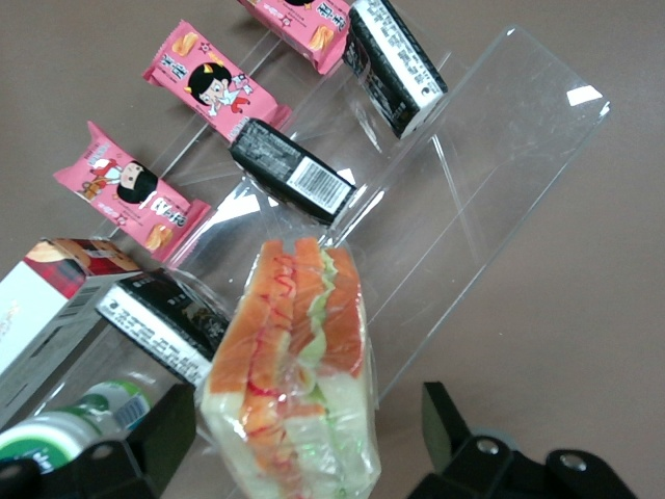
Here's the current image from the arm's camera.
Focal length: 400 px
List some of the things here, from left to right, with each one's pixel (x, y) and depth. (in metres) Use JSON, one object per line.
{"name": "red and white box", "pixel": [48, 300], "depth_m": 0.252}
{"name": "white and green bottle", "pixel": [53, 438], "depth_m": 0.192}
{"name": "pink snack packet", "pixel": [111, 180], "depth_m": 0.301}
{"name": "black box with barcode", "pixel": [160, 313], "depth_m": 0.224}
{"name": "pink snack packet", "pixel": [187, 63], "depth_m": 0.306}
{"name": "wrapped sandwich", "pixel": [288, 401], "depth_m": 0.116}
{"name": "black box with barcode", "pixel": [289, 173], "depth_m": 0.228}
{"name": "pink snack packet", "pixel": [318, 29], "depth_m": 0.311}
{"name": "black box with barcode", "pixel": [394, 70], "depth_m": 0.232}
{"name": "clear acrylic display stand", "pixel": [433, 207], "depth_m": 0.372}

